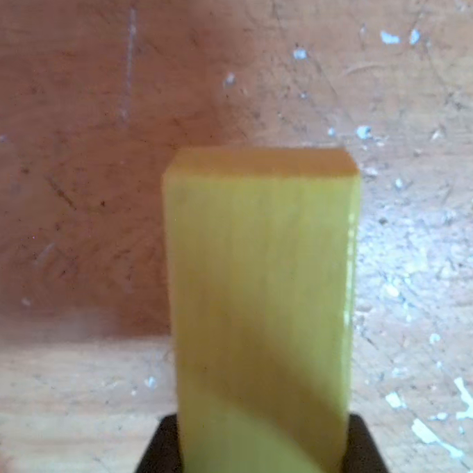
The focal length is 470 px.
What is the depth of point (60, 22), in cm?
9.2
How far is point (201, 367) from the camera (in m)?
0.075
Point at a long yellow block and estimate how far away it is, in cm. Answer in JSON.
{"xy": [261, 208], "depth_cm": 6.7}
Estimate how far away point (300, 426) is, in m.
0.078
